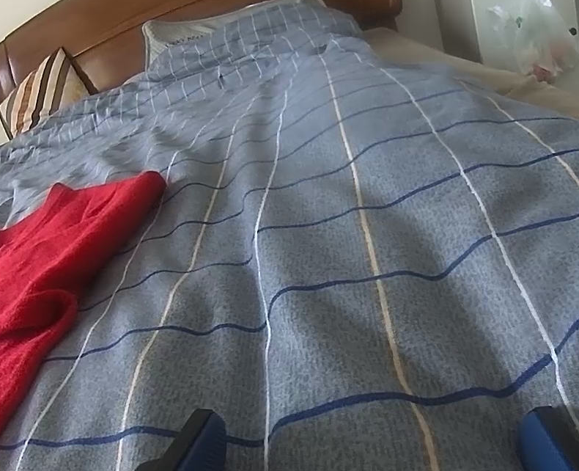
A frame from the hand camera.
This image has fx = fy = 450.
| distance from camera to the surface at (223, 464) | 10.5 cm |
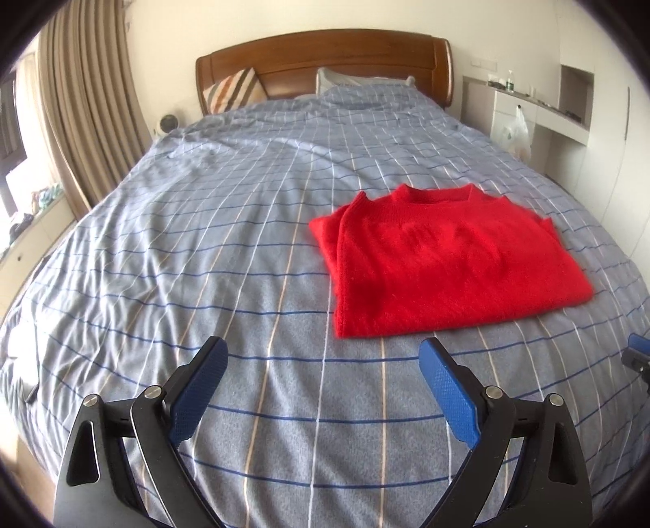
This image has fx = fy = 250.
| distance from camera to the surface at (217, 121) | 97.0 cm |
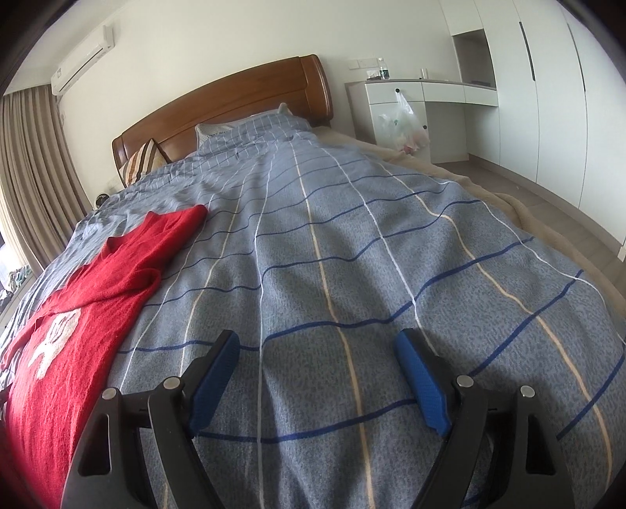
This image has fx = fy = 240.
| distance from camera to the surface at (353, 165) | 26.7 cm |
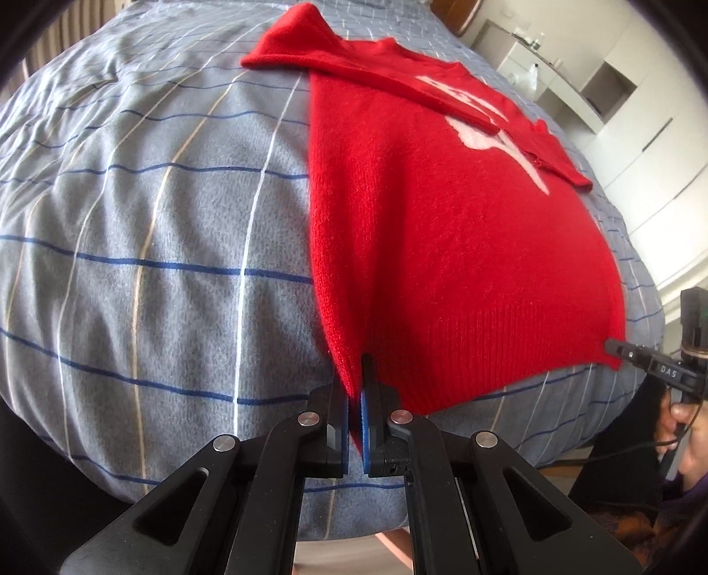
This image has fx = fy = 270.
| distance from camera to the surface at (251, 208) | 10.9 cm |
